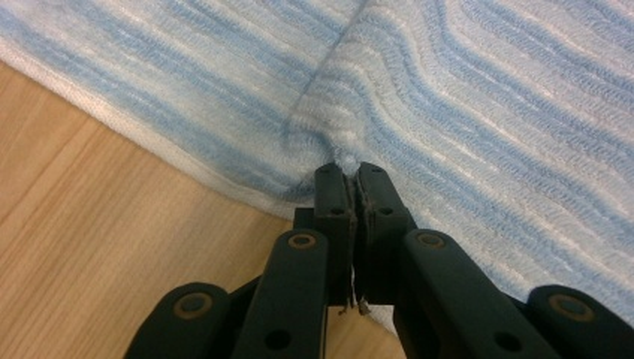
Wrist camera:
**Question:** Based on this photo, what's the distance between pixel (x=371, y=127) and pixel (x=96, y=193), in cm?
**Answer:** Around 10.5 centimeters.

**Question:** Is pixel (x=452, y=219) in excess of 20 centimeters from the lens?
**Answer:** No.

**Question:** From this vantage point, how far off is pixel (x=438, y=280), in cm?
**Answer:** Around 6.1 centimeters.

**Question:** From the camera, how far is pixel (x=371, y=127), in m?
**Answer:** Around 0.107 meters.

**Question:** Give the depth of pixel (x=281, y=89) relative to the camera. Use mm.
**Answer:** Around 127 millimeters.

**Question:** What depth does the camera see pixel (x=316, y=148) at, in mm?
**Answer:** Around 108 millimeters.

